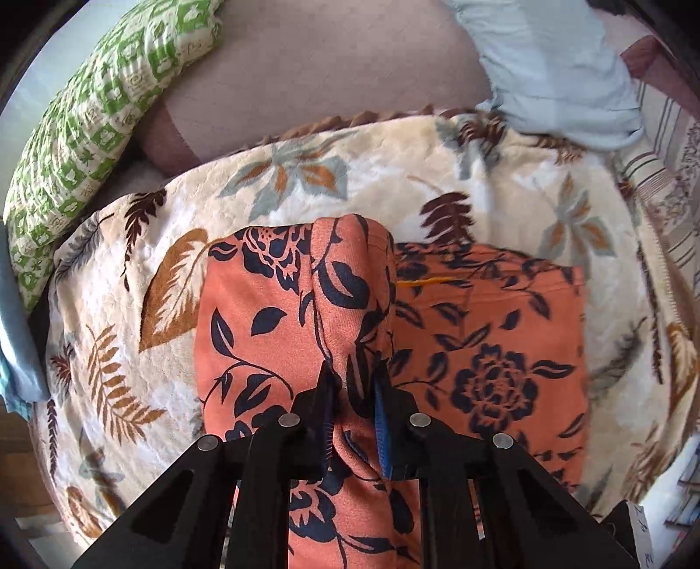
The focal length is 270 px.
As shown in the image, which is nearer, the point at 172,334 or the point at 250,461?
the point at 250,461

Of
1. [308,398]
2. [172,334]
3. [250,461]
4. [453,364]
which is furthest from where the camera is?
[172,334]

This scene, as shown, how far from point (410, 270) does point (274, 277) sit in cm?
13.6

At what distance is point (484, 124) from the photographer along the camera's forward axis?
0.969ft

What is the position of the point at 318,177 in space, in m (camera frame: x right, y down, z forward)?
(-0.043, -0.150, 0.308)

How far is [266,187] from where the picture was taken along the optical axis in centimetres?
31.1

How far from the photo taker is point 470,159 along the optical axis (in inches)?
11.04

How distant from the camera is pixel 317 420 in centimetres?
8.6

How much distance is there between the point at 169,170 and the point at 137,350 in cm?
28.0

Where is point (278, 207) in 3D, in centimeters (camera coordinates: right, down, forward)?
(-8.9, -11.1, 30.4)

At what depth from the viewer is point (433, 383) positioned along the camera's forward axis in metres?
0.21

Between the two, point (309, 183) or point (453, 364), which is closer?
point (453, 364)

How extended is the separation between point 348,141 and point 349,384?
0.32m

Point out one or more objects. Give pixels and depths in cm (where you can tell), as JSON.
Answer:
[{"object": "garment", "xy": [271, 315]}, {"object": "pillow", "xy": [88, 131]}, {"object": "cloth", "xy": [556, 75]}, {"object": "blanket", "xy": [394, 175], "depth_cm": 29.9}]

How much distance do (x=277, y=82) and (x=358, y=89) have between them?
0.354ft

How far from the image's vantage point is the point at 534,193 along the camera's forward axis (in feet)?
0.92

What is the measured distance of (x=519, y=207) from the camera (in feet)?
0.92

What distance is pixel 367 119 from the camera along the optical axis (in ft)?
1.02
